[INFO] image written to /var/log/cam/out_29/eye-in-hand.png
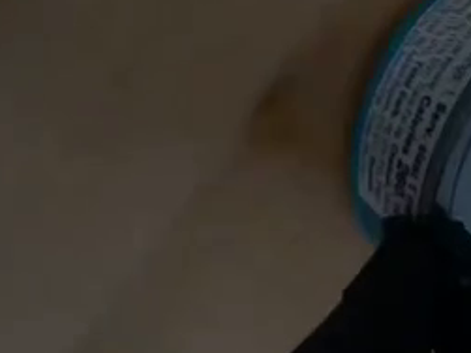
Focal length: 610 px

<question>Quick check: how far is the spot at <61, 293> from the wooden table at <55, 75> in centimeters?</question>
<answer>4.4</answer>
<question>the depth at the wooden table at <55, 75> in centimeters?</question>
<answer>10.9</answer>
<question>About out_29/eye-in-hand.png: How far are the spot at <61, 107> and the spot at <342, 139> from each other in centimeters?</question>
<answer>5.4</answer>
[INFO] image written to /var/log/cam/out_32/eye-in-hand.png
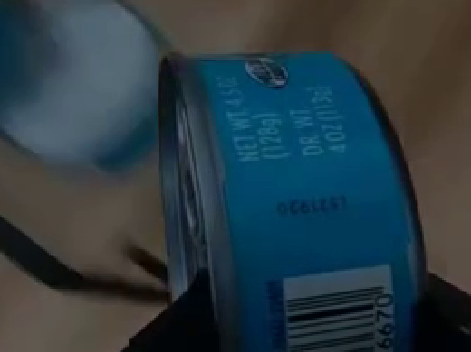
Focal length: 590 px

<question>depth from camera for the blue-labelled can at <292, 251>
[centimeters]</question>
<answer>8.6</answer>
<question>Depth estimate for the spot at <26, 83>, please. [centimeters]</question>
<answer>30.3</answer>
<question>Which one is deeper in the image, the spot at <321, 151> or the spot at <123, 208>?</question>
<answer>spot at <123, 208></answer>
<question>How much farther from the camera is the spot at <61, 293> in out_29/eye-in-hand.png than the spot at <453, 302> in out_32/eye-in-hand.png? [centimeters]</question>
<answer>4.1</answer>
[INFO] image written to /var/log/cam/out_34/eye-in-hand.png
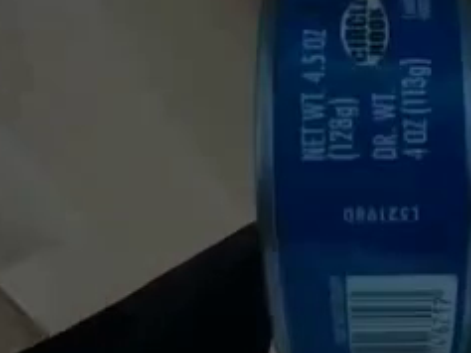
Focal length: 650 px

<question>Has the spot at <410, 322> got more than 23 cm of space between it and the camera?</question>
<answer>Nope</answer>
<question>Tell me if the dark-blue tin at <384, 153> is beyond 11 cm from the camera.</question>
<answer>Nope</answer>
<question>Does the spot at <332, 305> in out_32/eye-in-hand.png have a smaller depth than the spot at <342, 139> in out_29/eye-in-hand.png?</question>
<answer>Yep</answer>
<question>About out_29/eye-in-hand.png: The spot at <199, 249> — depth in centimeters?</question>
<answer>13.3</answer>
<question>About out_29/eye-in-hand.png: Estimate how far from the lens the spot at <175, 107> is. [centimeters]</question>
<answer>11.7</answer>
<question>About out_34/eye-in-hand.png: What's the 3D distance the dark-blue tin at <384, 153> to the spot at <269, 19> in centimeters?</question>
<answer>2.6</answer>
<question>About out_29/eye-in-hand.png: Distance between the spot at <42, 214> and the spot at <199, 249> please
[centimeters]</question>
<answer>3.1</answer>
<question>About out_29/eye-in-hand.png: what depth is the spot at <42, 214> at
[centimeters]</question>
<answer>12.1</answer>
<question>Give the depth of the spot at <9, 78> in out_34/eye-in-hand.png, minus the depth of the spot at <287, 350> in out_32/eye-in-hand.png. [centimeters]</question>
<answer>10.8</answer>
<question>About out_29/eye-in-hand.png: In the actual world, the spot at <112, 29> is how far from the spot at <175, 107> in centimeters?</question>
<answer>1.8</answer>
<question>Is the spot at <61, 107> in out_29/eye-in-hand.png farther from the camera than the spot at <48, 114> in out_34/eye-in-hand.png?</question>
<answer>Nope</answer>
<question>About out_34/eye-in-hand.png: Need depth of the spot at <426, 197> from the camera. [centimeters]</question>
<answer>8.5</answer>
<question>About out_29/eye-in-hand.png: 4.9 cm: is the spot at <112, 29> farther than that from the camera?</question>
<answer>Yep</answer>
